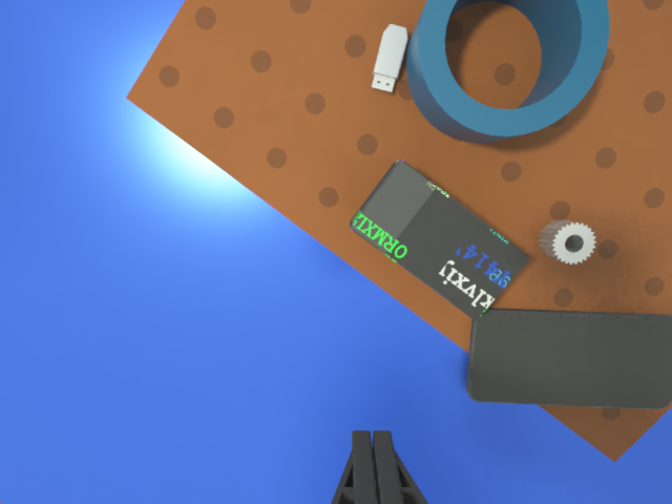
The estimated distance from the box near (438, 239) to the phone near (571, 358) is 150 millimetres.
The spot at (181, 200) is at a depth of 297 millimetres.
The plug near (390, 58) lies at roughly 265 millimetres from the camera.
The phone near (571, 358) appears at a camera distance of 301 millimetres.
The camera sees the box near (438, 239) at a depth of 253 millimetres.
